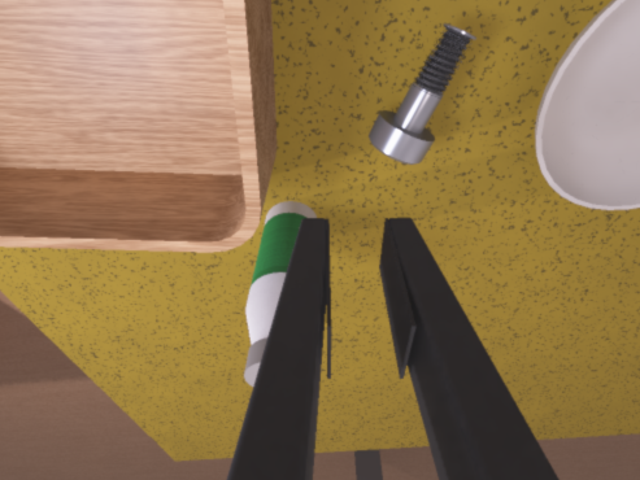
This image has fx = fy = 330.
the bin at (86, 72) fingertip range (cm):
20.2
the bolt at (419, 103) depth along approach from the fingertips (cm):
10.3
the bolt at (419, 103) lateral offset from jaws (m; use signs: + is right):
+0.044
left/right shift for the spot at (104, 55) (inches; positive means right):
-5.6
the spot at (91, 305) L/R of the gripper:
left
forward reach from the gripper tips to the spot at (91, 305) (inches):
5.0
